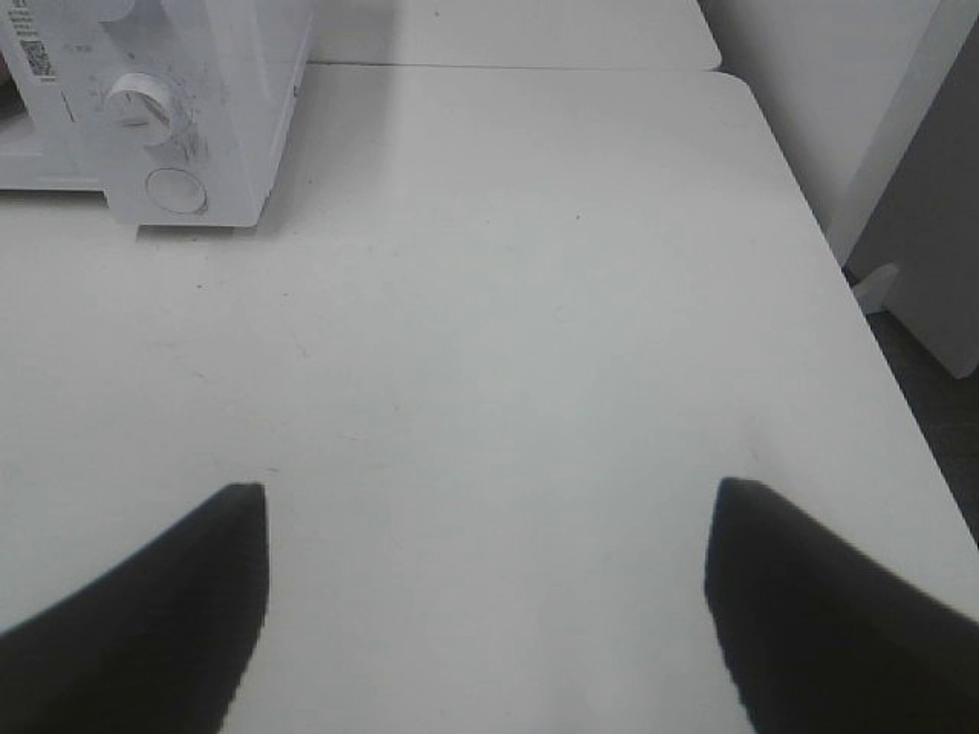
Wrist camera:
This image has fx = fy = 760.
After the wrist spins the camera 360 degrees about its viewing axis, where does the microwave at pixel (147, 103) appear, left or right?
left
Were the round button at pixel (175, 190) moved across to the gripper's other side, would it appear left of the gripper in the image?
no
